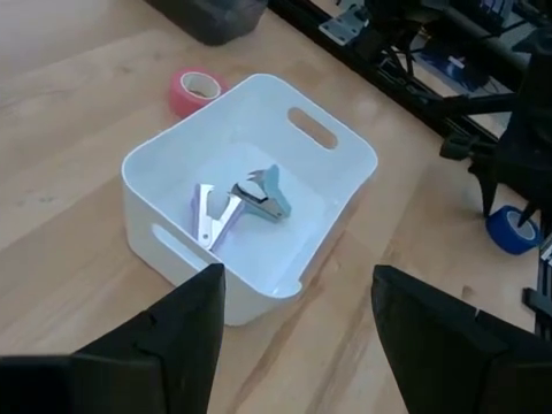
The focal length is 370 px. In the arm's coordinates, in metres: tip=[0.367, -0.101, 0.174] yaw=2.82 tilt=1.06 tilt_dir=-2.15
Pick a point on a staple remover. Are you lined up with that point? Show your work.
Staple remover: pixel (253, 201)
Going straight down, the gripper lands at: (164, 394)
Gap right in the image ≈ 0.050 m
Gap up in the image ≈ 0.157 m
Image right, in the arm's axes = (cos(yaw), sin(yaw)) = (cos(2.82), sin(2.82)) = (-0.949, 0.316)
Image up, in the arm's axes = (-sin(yaw), cos(yaw)) = (-0.316, -0.949)
Move = gap right · image right + gap up · image up = 0.050 · (-0.949, 0.316) + 0.157 · (-0.316, -0.949) = (-0.097, -0.133) m
New position = tip + move = (0.367, -0.101) + (-0.097, -0.133) = (0.270, -0.234) m
Distance to move = √((-0.097)² + (-0.133)²) = 0.165 m
Lined up (within 0.02 m)? 0.165 ≥ 0.02, so no
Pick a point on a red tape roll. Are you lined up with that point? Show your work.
Red tape roll: pixel (192, 87)
Going straight down, the gripper lands at: (164, 394)
Gap right in the image ≈ -0.020 m (measured in the arm's xy plane; from this camera angle, the point appears right of the landing spot)
Gap up in the image ≈ 0.299 m
Image right, in the arm's axes = (cos(yaw), sin(yaw)) = (cos(2.82), sin(2.82)) = (-0.949, 0.316)
Image up, in the arm's axes = (-sin(yaw), cos(yaw)) = (-0.316, -0.949)
Move = gap right · image right + gap up · image up = -0.020 · (-0.949, 0.316) + 0.299 · (-0.316, -0.949) = (-0.076, -0.290) m
New position = tip + move = (0.367, -0.101) + (-0.076, -0.290) = (0.291, -0.391) m
Distance to move = √((-0.076)² + (-0.290)²) = 0.300 m
Lined up (within 0.02 m)? 0.300 ≥ 0.02, so no
